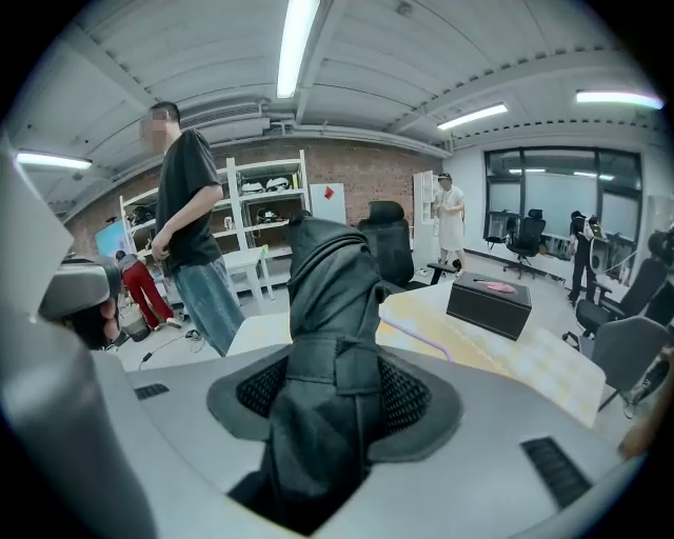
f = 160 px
Measure the spot at pixel column 250, row 245 to the spot at pixel column 238, row 144, straight line.
1) 6.1 feet 2) 12.5 feet 3) 2.9 feet
1)
Does the spot at pixel column 437, row 156 or the spot at pixel column 250, row 245 sit farther from the camera?
1) the spot at pixel column 250, row 245 2) the spot at pixel column 437, row 156
2)
For this image, determine the depth of the spot at pixel column 475, row 232.
1) 20.9 feet 2) 10.3 feet
2)
Okay, how far behind the spot at pixel column 249, row 310 does the spot at pixel column 286, row 196 sit?
1) 1.9 feet 2) 1.1 feet 3) 3.1 feet
2)
What distance separates the spot at pixel column 238, row 144 from the camera?
1) 11.9 feet 2) 3.9 feet 3) 2.3 feet 4) 6.8 feet
4)
How much distance separates the camera from the spot at pixel column 428, row 246?
1) 15.9 feet 2) 33.9 feet 3) 10.9 feet 4) 23.2 feet
3)
